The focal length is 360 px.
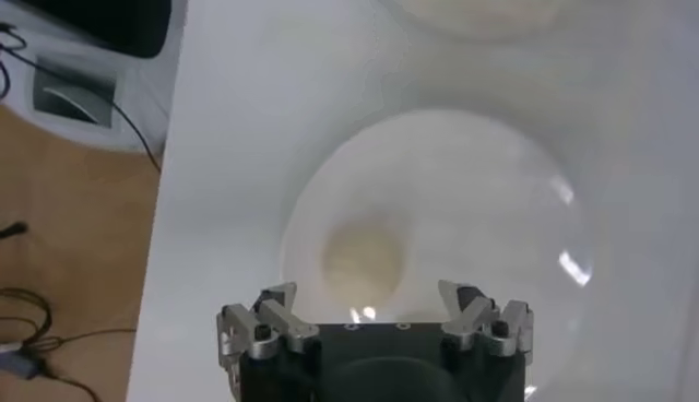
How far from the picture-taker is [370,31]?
13.98 inches

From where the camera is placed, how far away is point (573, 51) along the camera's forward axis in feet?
1.237

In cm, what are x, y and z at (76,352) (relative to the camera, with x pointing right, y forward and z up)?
(-84.1, 108.7, -44.1)

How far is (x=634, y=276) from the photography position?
1.297 ft

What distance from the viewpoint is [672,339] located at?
404 millimetres

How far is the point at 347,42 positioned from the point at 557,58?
0.222 meters

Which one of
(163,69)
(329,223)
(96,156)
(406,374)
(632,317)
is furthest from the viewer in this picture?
(96,156)

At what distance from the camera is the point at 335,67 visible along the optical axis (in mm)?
353

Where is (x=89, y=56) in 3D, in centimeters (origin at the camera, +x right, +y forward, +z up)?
(-58.4, 79.0, 33.6)

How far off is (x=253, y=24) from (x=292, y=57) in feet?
0.156

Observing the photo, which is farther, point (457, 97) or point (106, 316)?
point (106, 316)

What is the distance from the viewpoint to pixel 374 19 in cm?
35.5

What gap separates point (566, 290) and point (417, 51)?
29.4cm

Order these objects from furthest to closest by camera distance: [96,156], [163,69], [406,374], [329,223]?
[96,156] → [163,69] → [329,223] → [406,374]

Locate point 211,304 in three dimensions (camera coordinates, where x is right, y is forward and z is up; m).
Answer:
(-0.137, 0.349, -0.094)

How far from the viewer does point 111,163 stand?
1.075 meters

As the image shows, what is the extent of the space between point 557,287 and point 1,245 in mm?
1429

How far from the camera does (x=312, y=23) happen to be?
350 millimetres

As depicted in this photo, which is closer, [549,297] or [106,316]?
[549,297]

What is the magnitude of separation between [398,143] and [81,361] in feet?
4.149

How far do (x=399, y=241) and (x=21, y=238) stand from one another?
1249mm

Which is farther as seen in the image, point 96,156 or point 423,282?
point 96,156

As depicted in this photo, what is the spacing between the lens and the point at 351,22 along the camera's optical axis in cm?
35.3
